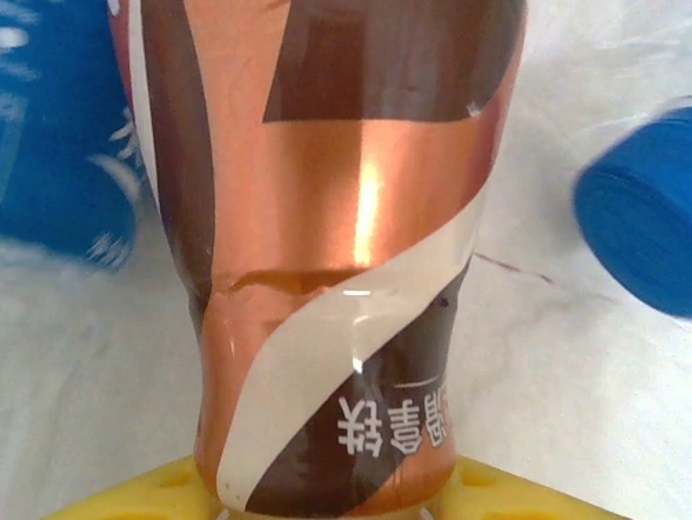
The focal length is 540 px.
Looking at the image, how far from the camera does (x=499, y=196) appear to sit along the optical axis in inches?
4.83

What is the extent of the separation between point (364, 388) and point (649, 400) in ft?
0.270

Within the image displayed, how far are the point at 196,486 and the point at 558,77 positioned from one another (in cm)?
11.4

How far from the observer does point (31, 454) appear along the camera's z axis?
0.114 metres

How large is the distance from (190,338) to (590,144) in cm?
9.9

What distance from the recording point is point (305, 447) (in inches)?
2.45

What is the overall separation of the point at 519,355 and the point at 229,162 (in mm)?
82

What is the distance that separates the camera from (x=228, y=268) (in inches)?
2.47

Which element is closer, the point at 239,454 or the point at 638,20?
the point at 239,454

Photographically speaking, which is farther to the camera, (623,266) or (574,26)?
(574,26)

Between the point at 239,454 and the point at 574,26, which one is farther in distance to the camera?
the point at 574,26

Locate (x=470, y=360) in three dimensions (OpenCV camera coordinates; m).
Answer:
(0.027, 0.022, 0.117)

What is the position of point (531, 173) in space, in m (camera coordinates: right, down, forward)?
(0.041, -0.019, 0.123)

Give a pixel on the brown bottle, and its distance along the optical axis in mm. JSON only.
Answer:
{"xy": [328, 225], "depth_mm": 59}

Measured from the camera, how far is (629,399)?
0.115 metres

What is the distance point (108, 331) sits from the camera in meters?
0.119

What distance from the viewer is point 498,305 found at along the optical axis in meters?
0.119

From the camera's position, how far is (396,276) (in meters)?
0.062
